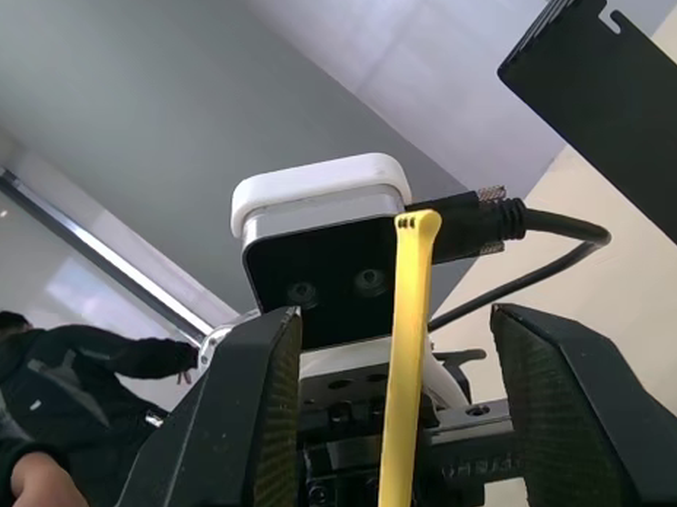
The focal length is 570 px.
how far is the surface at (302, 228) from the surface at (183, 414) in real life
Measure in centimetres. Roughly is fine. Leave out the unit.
8
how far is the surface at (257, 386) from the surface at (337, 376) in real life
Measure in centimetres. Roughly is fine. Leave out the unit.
9
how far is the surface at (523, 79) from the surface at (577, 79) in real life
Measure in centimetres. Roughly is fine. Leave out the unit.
2
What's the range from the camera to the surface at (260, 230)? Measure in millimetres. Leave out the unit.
139
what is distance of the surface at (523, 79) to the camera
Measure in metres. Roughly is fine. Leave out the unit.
0.19
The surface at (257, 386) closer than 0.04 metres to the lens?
nope
